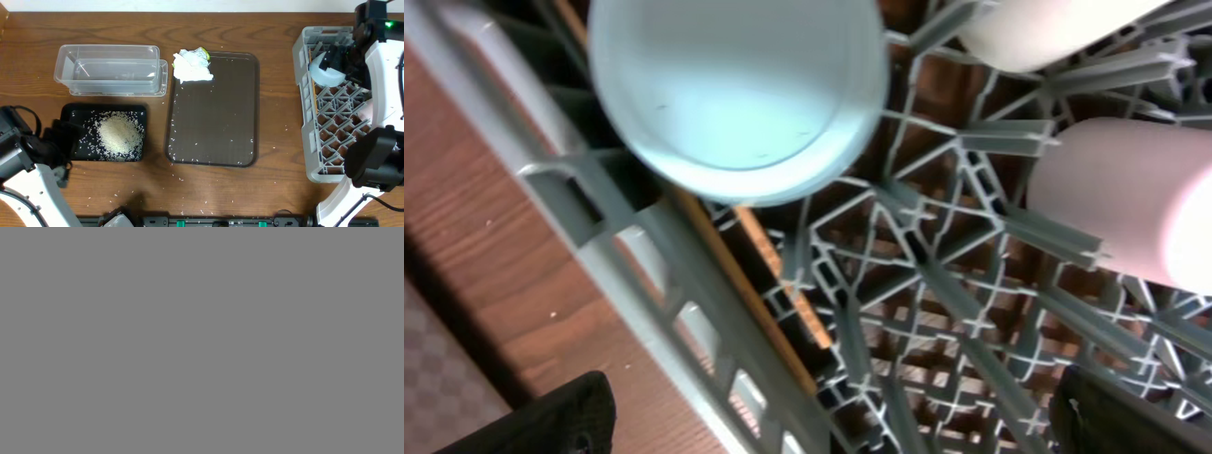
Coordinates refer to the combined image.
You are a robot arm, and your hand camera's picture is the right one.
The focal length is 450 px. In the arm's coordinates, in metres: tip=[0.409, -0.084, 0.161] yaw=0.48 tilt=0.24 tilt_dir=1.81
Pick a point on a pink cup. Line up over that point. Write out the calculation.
Pink cup: at (1160, 199)
Where the gripper would land: (810, 253)
Offset right in the picture ~ 0.125 m
Offset up in the picture ~ 0.038 m
Picture right, in the arm's axes = (cos(yaw), sin(yaw)) = (cos(0.48), sin(0.48)) = (0.887, 0.462)
Picture up, in the arm's axes = (-sin(yaw), cos(yaw)) = (-0.462, 0.887)
Move = offset right * picture right + offset up * picture up = 0.125 * (0.887, 0.462) + 0.038 * (-0.462, 0.887) = (0.093, 0.091) m
Goal = tip + move = (0.409, -0.084) + (0.093, 0.091) = (0.502, 0.007) m
Distance to move = sqrt(0.093**2 + 0.091**2) = 0.130 m
Lined up before the move (within 0.02 m)? 0.130 >= 0.02, so no
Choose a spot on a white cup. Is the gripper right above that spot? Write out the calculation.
White cup: at (1050, 26)
Where the gripper would land: (810, 253)
Offset right in the picture ~ 0.092 m
Offset up in the picture ~ 0.102 m
Picture right, in the arm's axes = (cos(yaw), sin(yaw)) = (cos(0.48), sin(0.48)) = (0.887, 0.462)
Picture up, in the arm's axes = (-sin(yaw), cos(yaw)) = (-0.462, 0.887)
Move = offset right * picture right + offset up * picture up = 0.092 * (0.887, 0.462) + 0.102 * (-0.462, 0.887) = (0.034, 0.133) m
Goal = tip + move = (0.409, -0.084) + (0.034, 0.133) = (0.443, 0.049) m
Distance to move = sqrt(0.034**2 + 0.133**2) = 0.137 m
Lined up (within 0.02 m)? 0.137 >= 0.02, so no
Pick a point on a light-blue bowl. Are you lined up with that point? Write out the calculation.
Light-blue bowl: at (735, 88)
Where the gripper would land: (810, 253)
Offset right in the picture ~ -0.026 m
Offset up in the picture ~ 0.074 m
Picture right, in the arm's axes = (cos(yaw), sin(yaw)) = (cos(0.48), sin(0.48)) = (0.887, 0.462)
Picture up, in the arm's axes = (-sin(yaw), cos(yaw)) = (-0.462, 0.887)
Move = offset right * picture right + offset up * picture up = -0.026 * (0.887, 0.462) + 0.074 * (-0.462, 0.887) = (-0.057, 0.054) m
Goal = tip + move = (0.409, -0.084) + (-0.057, 0.054) = (0.352, -0.030) m
Distance to move = sqrt((-0.057)**2 + 0.054**2) = 0.079 m
Lined up (within 0.02 m)? 0.079 >= 0.02, so no
